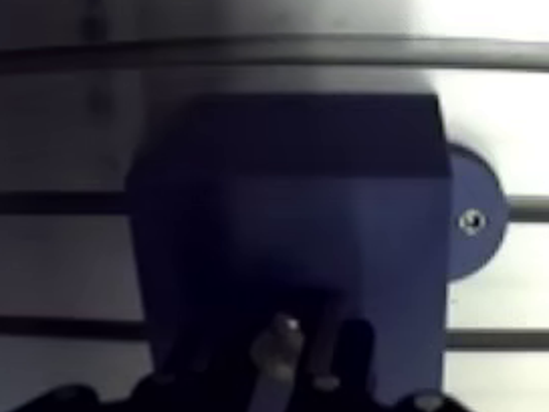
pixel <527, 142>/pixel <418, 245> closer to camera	pixel <418, 245>
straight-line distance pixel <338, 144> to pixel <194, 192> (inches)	1.5
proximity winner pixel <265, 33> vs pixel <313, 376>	pixel <313, 376>
